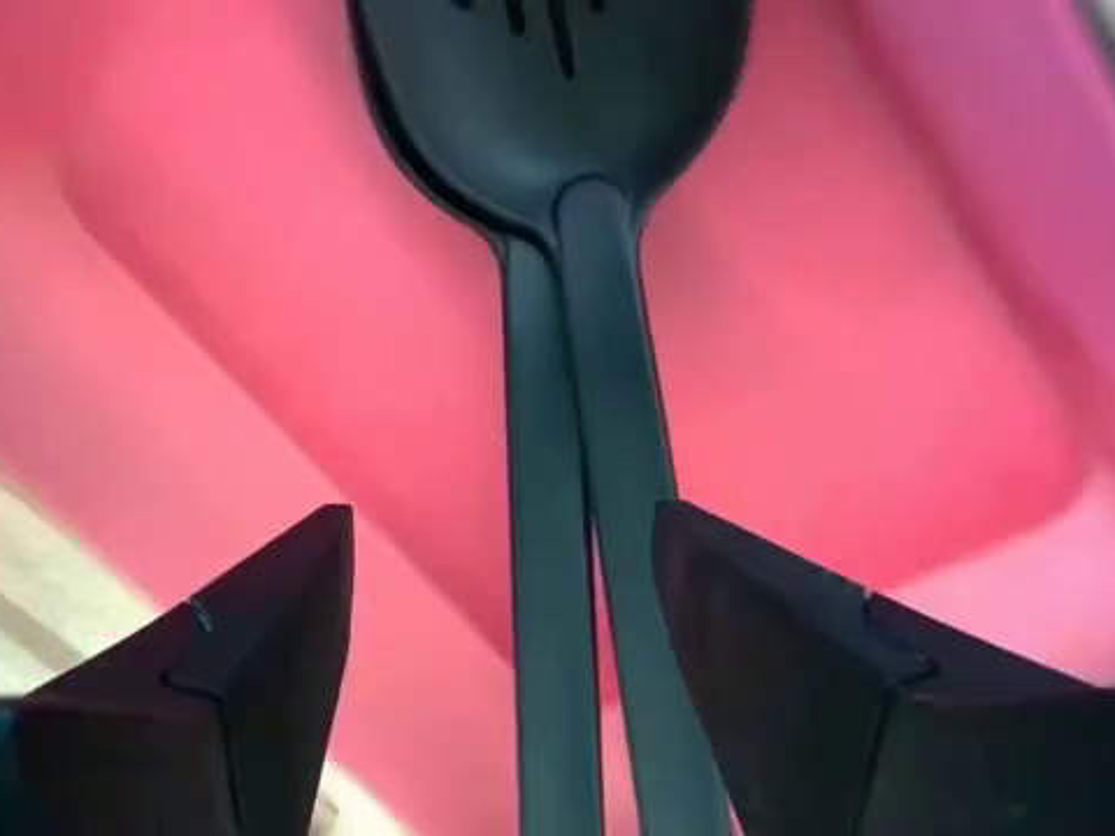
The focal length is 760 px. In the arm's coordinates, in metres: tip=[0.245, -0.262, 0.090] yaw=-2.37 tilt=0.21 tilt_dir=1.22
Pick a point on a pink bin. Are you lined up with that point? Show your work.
Pink bin: pixel (289, 303)
Going straight down, the gripper lands at: (543, 417)
Offset right in the image ≈ -0.072 m
Offset up in the image ≈ 0.003 m
Image right, in the arm's axes = (cos(yaw), sin(yaw)) = (cos(-2.37), sin(-2.37)) = (-0.717, -0.697)
Image up, in the arm's axes = (-sin(yaw), cos(yaw)) = (0.697, -0.717)
Move = offset right * image right + offset up * image up = -0.072 * (-0.717, -0.697) + 0.003 * (0.697, -0.717) = (0.054, 0.048) m
Goal = tip + move = (0.245, -0.262) + (0.054, 0.048) = (0.299, -0.214) m
Distance to move = sqrt(0.054^2 + 0.048^2) = 0.072 m
Lined up (within 0.02 m)? 0.072 >= 0.02, so no
